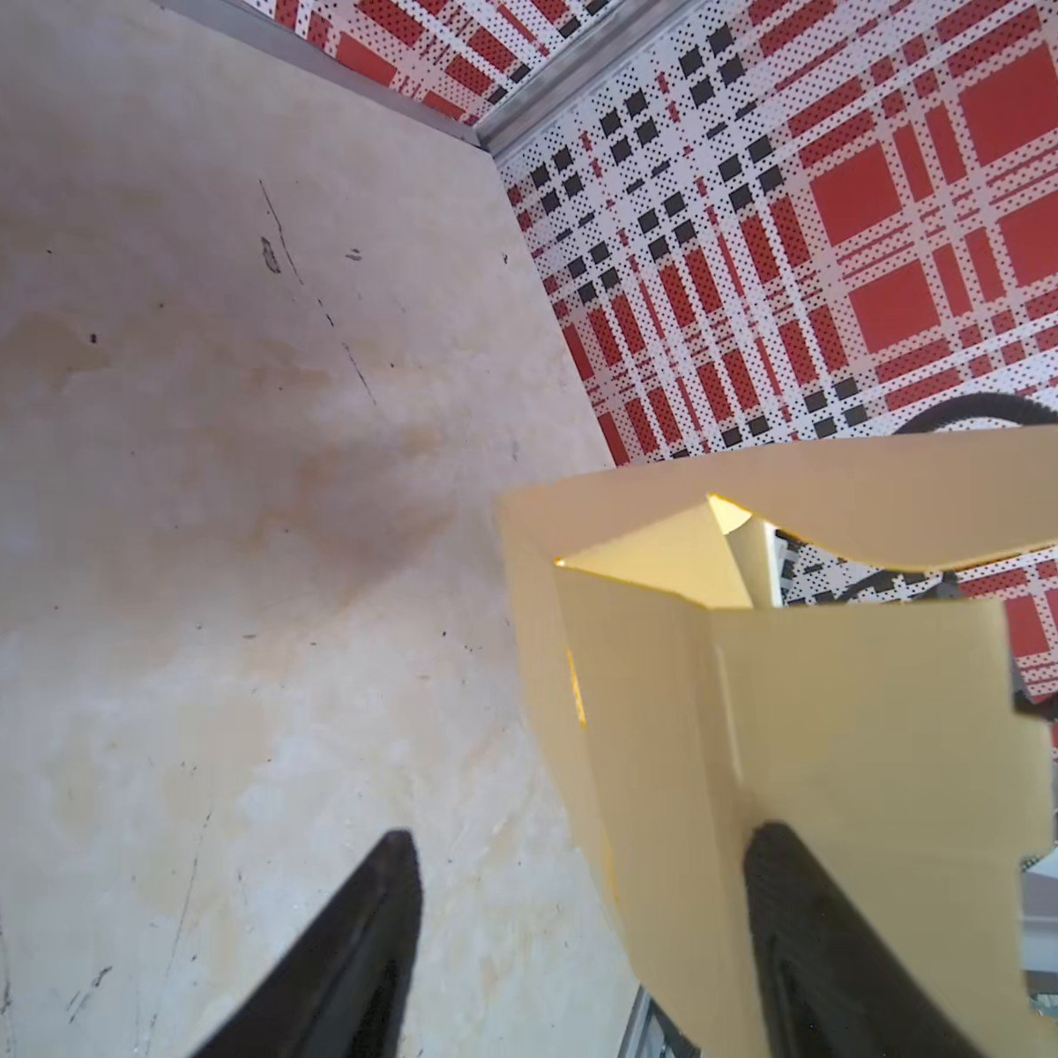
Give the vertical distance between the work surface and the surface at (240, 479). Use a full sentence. Measured up from the work surface, the surface at (240, 479) is at 0.000 m.
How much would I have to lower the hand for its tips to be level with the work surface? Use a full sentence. The tool tip's height over the work surface is 0.225 m.
